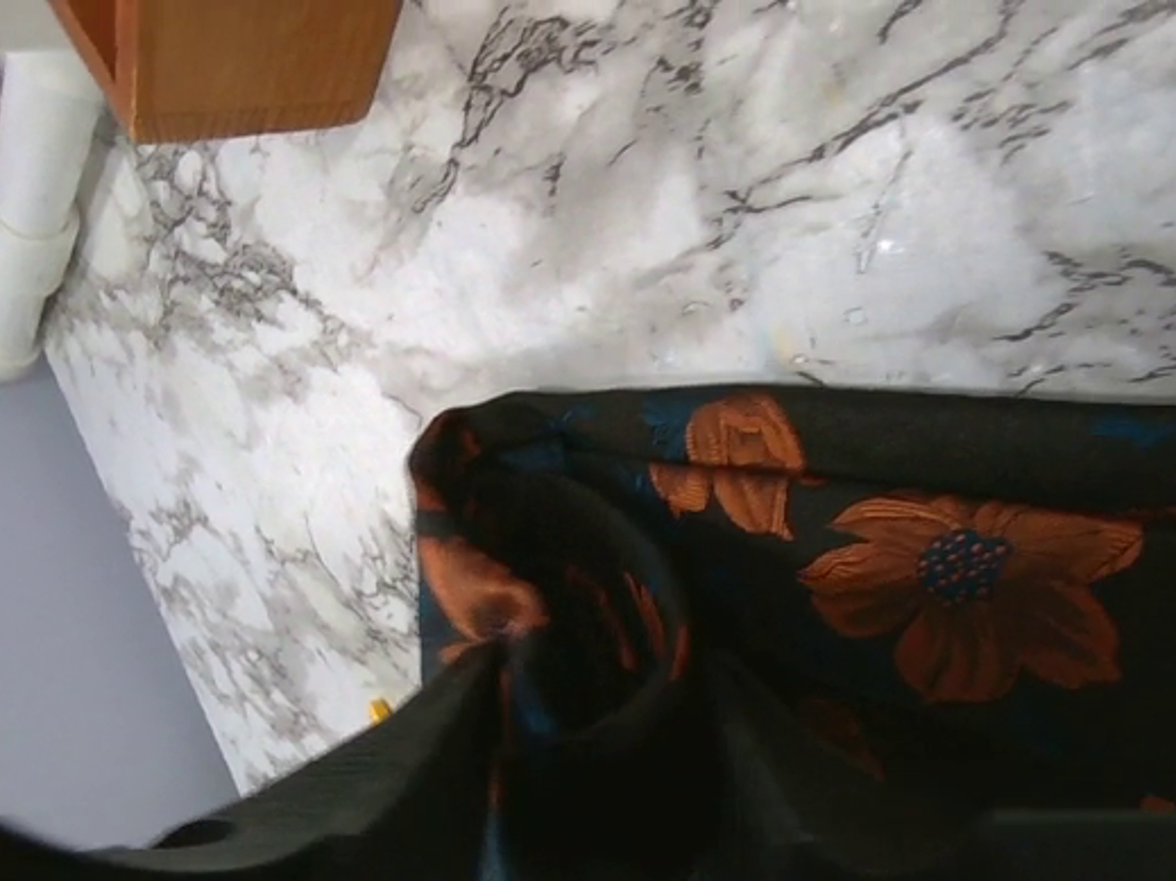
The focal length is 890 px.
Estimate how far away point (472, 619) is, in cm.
15.1
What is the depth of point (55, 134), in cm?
27.5
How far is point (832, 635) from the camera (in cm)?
13.2
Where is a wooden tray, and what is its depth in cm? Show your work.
Pixel: (186, 69)
Edges: (94, 71), (379, 71)
Apparent size = 379 - 94 = 285 px
True size: about 5.1 cm
Depth = focal length * true size / apparent size = 890 * 5.1 / 285 = 15.9 cm
